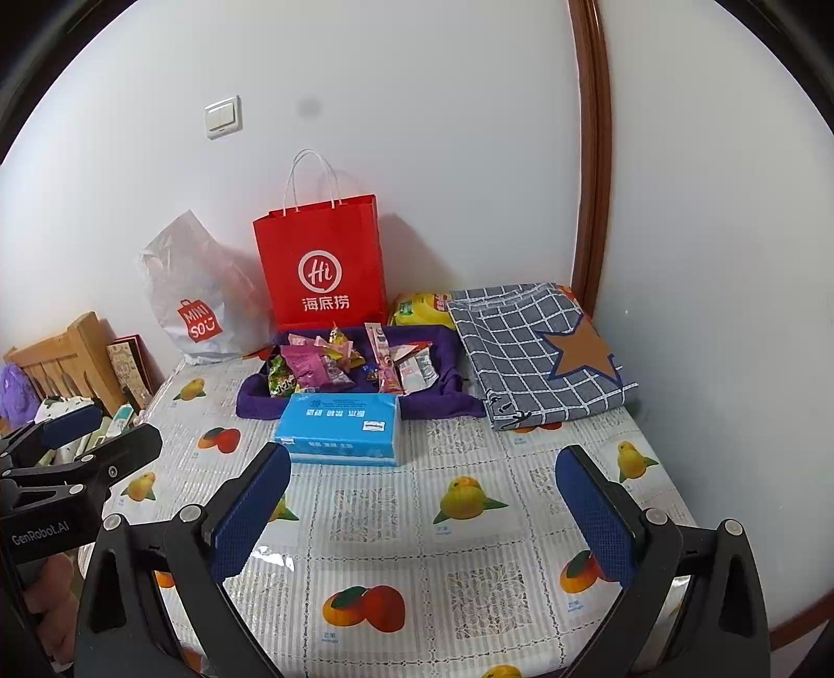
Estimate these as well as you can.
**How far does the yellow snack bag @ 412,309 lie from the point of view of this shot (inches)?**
25.2 in

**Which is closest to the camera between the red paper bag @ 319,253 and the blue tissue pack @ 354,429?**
the blue tissue pack

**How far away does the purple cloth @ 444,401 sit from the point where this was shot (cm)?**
44.5 cm

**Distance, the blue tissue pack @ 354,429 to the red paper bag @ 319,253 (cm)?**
33.1 cm

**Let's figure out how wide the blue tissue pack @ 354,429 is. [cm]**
9.2 cm

